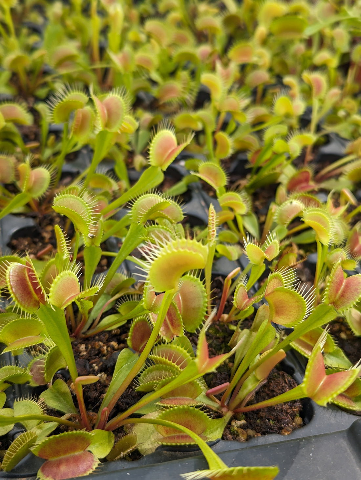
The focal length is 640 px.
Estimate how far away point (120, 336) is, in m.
0.264
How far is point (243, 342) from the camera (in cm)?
25.1
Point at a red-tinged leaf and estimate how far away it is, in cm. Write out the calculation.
Pixel: (63, 445)
Endpoints: (32, 452), (91, 438)
Size in pixels = sqrt((91 - 32)^2 + (452 - 438)^2) = 61 px
Physical size ≈ 2.0 cm
Depth = focal length * physical size / size in pixels = 640 * 2.0 / 61 = 21.0 cm
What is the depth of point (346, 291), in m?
0.228
